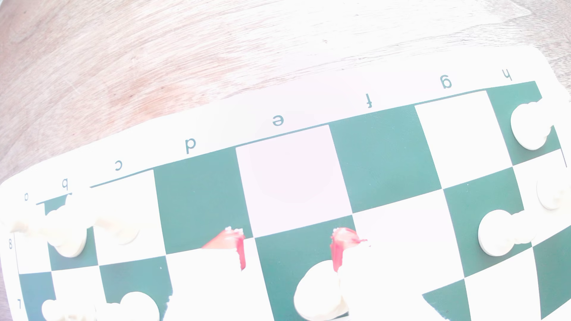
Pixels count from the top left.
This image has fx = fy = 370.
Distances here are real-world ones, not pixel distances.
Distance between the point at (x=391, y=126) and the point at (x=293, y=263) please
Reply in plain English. The actual distance between the point at (x=391, y=126) and the point at (x=293, y=263) is close to 6.6 centimetres.
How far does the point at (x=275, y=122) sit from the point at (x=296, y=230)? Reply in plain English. Measured point to point, the point at (x=296, y=230) and the point at (x=275, y=122) are 4.4 centimetres apart.
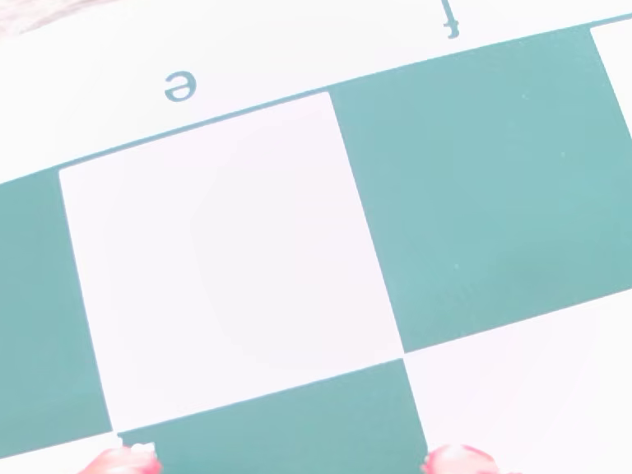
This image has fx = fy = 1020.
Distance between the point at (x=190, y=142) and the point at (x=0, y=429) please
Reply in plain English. The actual distance between the point at (x=190, y=142) and the point at (x=0, y=429) is close to 4.6 centimetres.
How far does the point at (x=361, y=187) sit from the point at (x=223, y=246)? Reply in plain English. Measured point to point, the point at (x=223, y=246) and the point at (x=361, y=187) are 1.9 centimetres apart.
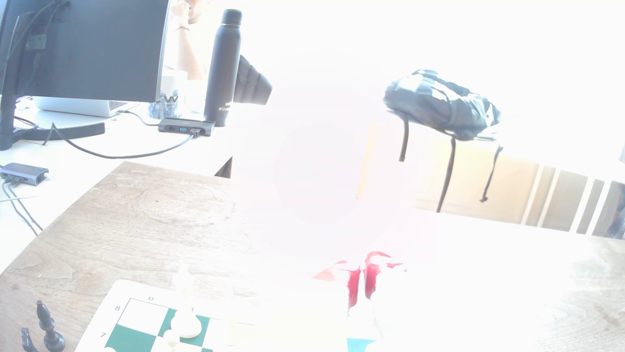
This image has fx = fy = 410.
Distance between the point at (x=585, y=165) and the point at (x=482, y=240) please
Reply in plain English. The actual distance between the point at (x=585, y=165) and the point at (x=482, y=240) is close to 118.9 centimetres.
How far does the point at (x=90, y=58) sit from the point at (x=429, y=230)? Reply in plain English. Measured point to point, the point at (x=429, y=230) and the point at (x=90, y=58) are 65.7 centimetres apart.
